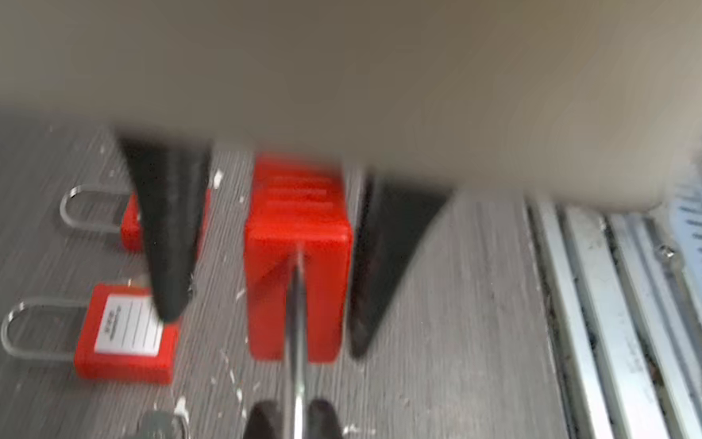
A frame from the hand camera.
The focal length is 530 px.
<question>How far is the red padlock seen at x=298, y=268 from where the picture was taken, in m? Leave out the unit.</question>
<answer>0.102</answer>
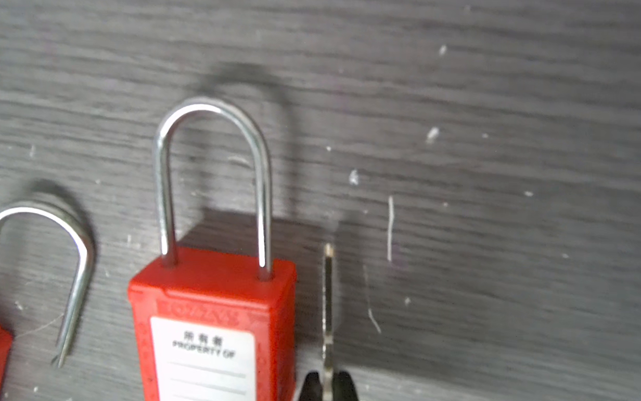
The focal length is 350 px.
<question>How far is the thin metal key seen at x=328, y=301 from where the picture was taken, in m? Leave out the unit.</question>
<answer>0.096</answer>
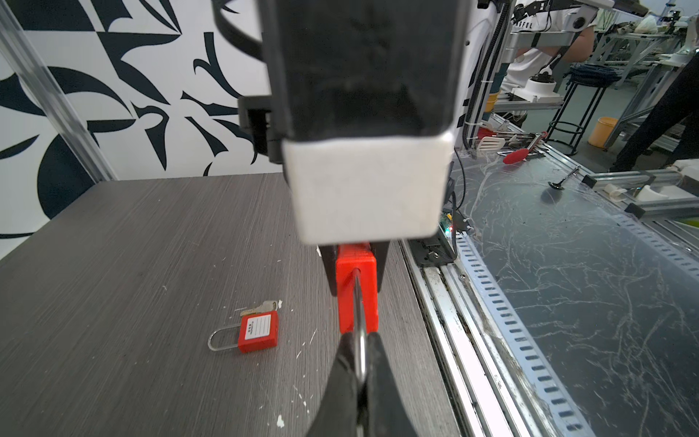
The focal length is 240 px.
<question>How far is the spot at pixel x=169, y=353 from where the picture was taken, in m? Leave out the unit.</question>
<answer>0.316</answer>
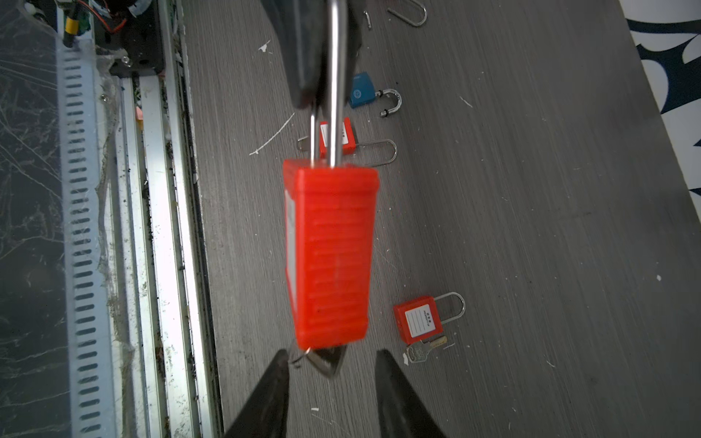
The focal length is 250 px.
<question>How far is the spot at pixel x=200, y=98 from where the picture was taken, in m? Leave out the unit.</question>
<answer>0.312</answer>
